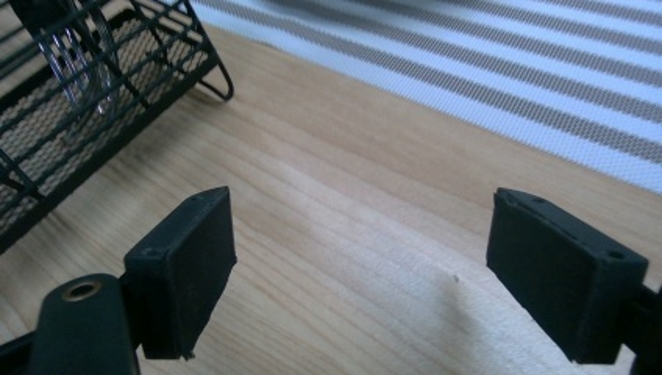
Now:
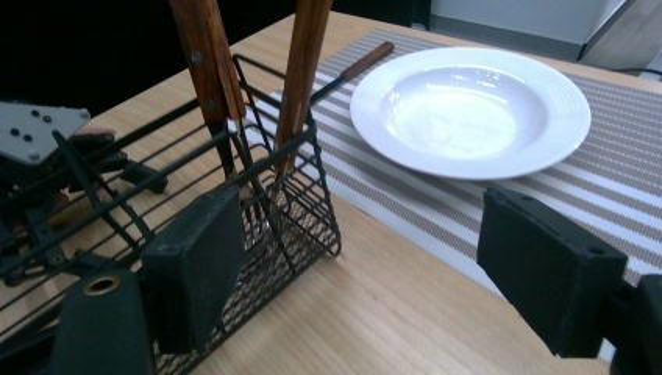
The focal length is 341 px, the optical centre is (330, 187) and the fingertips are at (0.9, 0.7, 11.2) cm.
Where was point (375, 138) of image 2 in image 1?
out of view
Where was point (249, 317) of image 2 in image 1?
[87, 175]
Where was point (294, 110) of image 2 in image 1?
out of view
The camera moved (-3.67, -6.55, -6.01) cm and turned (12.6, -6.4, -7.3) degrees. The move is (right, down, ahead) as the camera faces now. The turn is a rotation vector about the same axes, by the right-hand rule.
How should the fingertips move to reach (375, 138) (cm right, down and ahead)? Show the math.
Match in image 1: out of view, so can't triangulate
Depth by eye ≈ 30.2 cm
Right of the camera = (x − centre x) × depth ÷ focal length = (375 − 330) × 30.2 ÷ 341 = 4.0 cm
Down from the camera = (y − centre y) × depth ÷ focal length = (138 − 187) × 30.2 ÷ 341 = -4.3 cm
From the fingertips = (right, down, depth) − fingertips = (4.0, -4.3, 30.2) − (0.9, 0.7, 11.2) = (3.1, -5.0, 19.0) cm
Between the fingers? no
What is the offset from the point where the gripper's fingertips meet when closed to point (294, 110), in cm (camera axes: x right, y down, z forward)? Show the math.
Match in image 1: out of view, so can't triangulate
Depth by eye ≈ 15.5 cm
Right of the camera = (x − centre x) × depth ÷ focal length = (294 − 330) × 15.5 ÷ 341 = -1.6 cm
Down from the camera = (y − centre y) × depth ÷ focal length = (110 − 187) × 15.5 ÷ 341 = -3.5 cm
From the fingertips = (right, down, depth) − fingertips = (-1.6, -3.5, 15.5) − (0.9, 0.7, 11.2) = (-2.5, -4.2, 4.3) cm
Between the fingers? no
